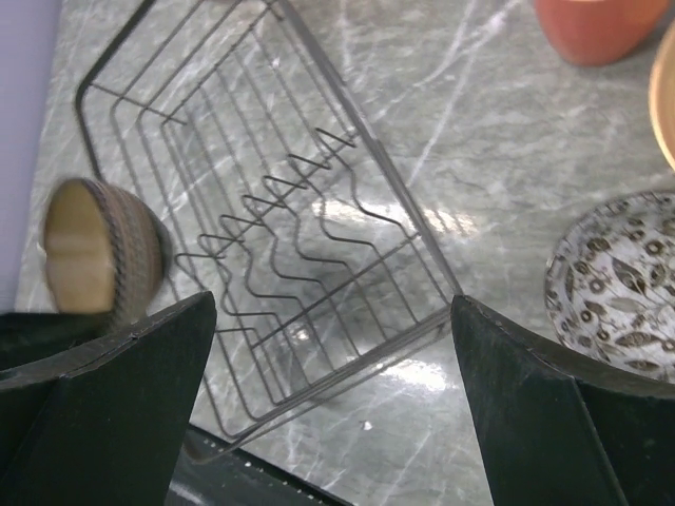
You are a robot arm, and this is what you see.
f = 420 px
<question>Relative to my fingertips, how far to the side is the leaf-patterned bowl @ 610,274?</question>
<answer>18.5 cm right</answer>
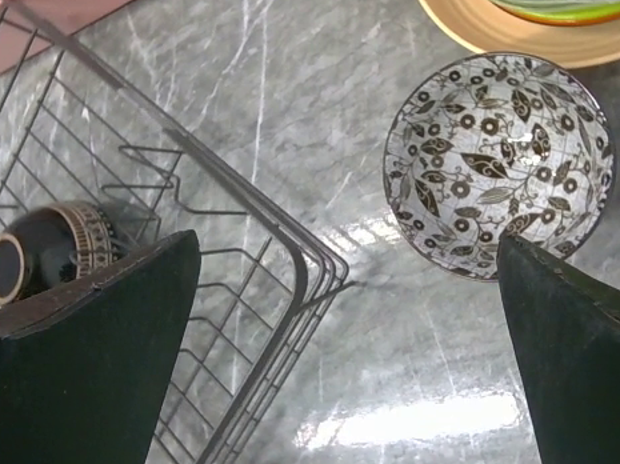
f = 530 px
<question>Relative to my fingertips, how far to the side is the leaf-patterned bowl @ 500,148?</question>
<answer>8.5 cm right</answer>
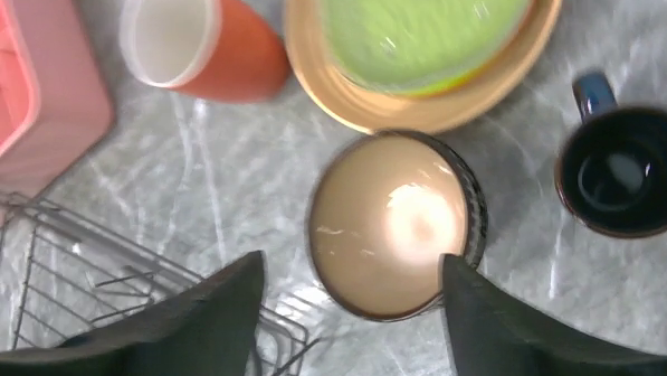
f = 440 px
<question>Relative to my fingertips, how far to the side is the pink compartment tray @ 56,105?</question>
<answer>28.3 cm left</answer>
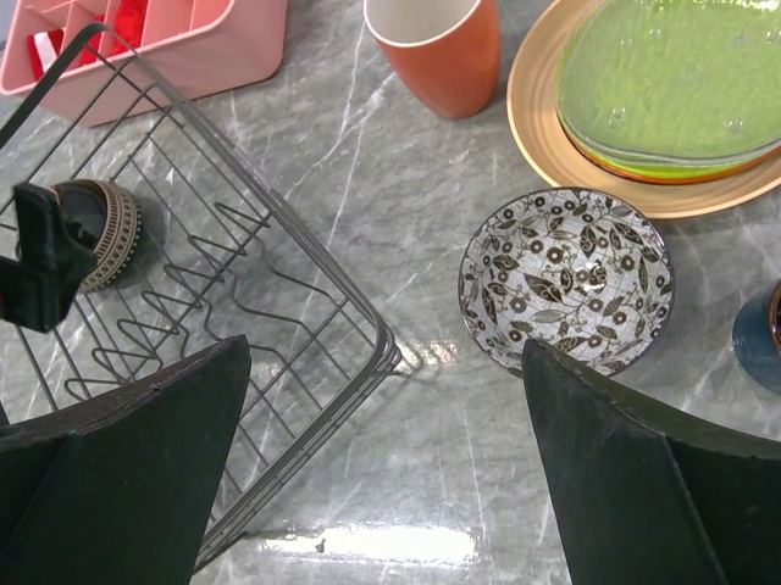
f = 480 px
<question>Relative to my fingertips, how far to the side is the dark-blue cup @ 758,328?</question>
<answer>17.7 cm right</answer>
